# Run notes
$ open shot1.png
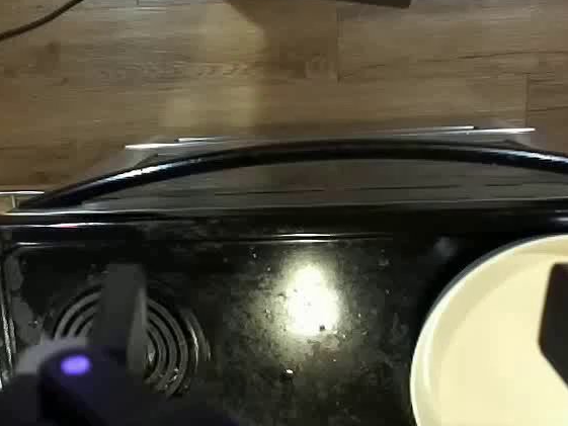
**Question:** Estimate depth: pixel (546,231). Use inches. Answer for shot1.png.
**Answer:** Pixel (546,231) sits about 29.8 inches away.

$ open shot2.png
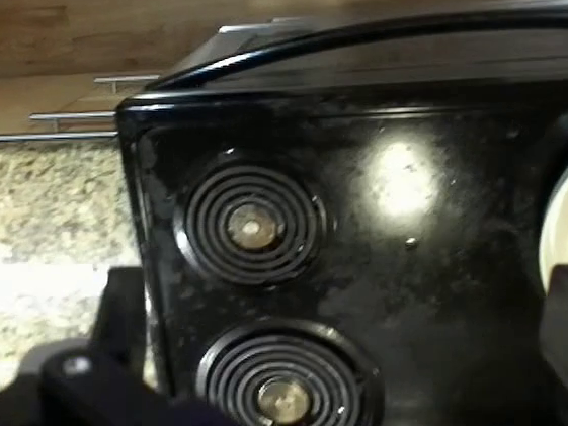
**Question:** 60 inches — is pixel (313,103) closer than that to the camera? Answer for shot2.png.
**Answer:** Yep

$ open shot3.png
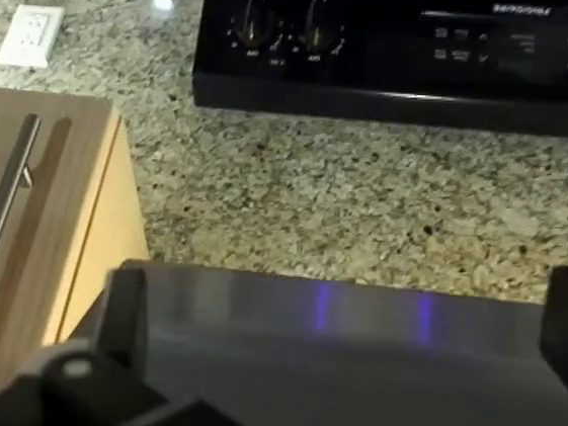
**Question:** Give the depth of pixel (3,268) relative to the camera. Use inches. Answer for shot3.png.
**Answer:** Close to 19.0 inches.

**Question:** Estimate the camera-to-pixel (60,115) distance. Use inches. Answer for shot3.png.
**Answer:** That's 22.6 inches.

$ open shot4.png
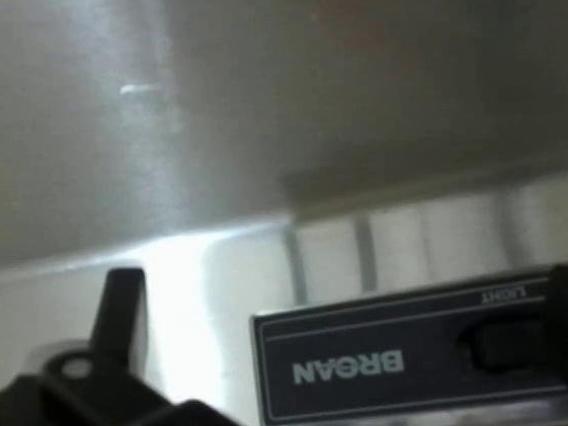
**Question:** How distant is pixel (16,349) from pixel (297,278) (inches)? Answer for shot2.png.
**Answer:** Estimated: 16.6 inches.

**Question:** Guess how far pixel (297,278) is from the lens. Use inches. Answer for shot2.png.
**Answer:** 34.3 inches, roughly.

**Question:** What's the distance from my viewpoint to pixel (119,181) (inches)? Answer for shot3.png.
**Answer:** Pixel (119,181) sits about 24.8 inches away.

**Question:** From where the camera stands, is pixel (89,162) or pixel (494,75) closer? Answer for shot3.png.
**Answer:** Pixel (89,162) is nearer.

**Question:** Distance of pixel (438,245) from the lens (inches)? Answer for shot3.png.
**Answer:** The camera is 34.1 inches from pixel (438,245).

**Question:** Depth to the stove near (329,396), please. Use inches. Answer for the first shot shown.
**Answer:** Roughly 31.4 inches from the viewpoint.

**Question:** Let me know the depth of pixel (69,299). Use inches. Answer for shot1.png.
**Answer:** The camera is 30.4 inches from pixel (69,299).

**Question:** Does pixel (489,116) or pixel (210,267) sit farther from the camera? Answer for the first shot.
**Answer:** Pixel (489,116), it's more distant.

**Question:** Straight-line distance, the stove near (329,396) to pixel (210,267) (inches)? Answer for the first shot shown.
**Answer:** Around 7.4 inches.

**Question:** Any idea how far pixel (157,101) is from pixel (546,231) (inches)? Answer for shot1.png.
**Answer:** Close to 40.3 inches.

